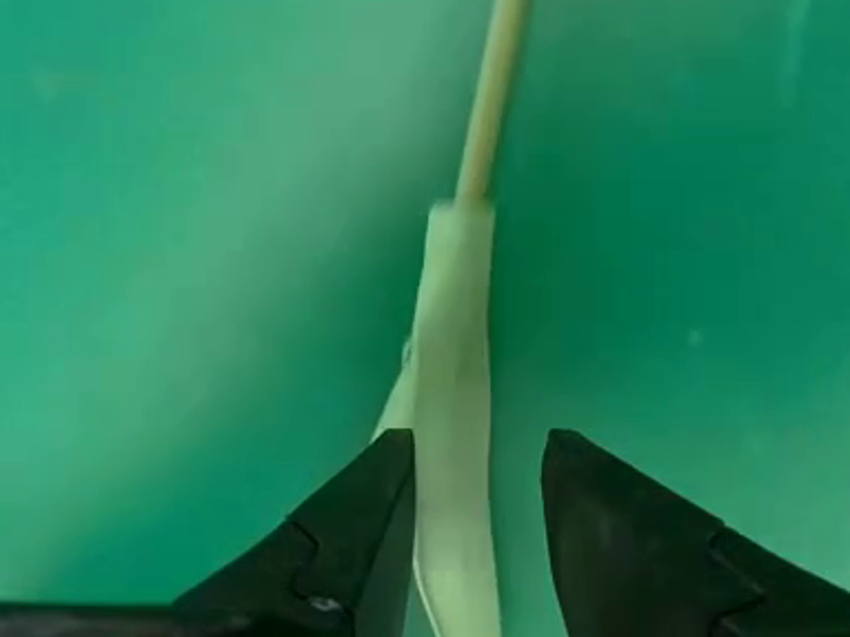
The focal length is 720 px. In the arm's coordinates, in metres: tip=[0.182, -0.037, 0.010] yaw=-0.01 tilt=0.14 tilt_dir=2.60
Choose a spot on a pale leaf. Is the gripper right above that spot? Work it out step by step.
Pale leaf: pixel (451, 442)
Where the gripper would land: (461, 414)
Error right in the picture ≈ -0.002 m
Error up in the picture ≈ -0.006 m
Picture right, in the arm's axes = (cos(yaw), sin(yaw)) = (cos(-0.01), sin(-0.01)) = (1.000, -0.010)
Picture up, in the arm's axes = (-sin(yaw), cos(yaw)) = (0.010, 1.000)
Move = error right × picture right + error up × picture up = -0.002 × (1.000, -0.010) + (-0.006) × (0.010, 1.000) = (-0.002, -0.006) m
Goal = tip + move = (0.182, -0.037) + (-0.002, -0.006) = (0.180, -0.043) m
Distance to move = √((-0.002)² + (-0.006)²) = 0.006 m
Lined up (within 0.02 m)? 0.006 < 0.02, so yes
